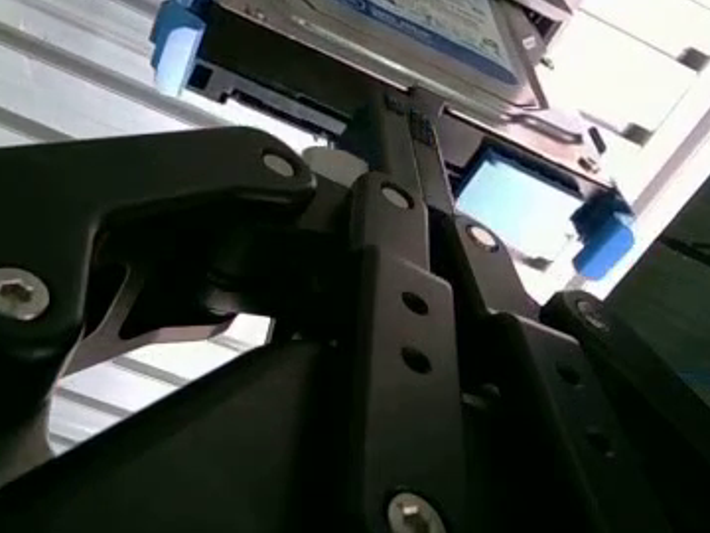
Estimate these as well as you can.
Compute the depth of the surface at 182,356 in camera coordinates. Around 433 millimeters
What's the depth of the surface at 196,145 in this frame? Around 108 millimeters
depth check: the surface at 515,115 vs the surface at 0,152, which is farther The surface at 515,115
